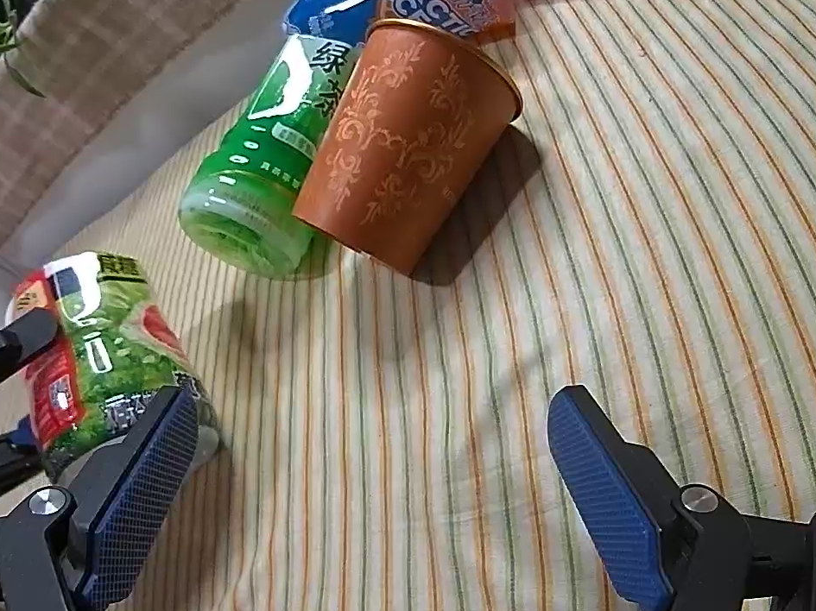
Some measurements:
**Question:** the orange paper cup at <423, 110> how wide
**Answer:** About 5.6 cm

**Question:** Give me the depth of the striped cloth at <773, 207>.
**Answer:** About 13.5 cm

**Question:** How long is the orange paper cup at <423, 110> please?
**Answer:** About 8.5 cm

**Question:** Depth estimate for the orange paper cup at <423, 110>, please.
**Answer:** About 18.2 cm

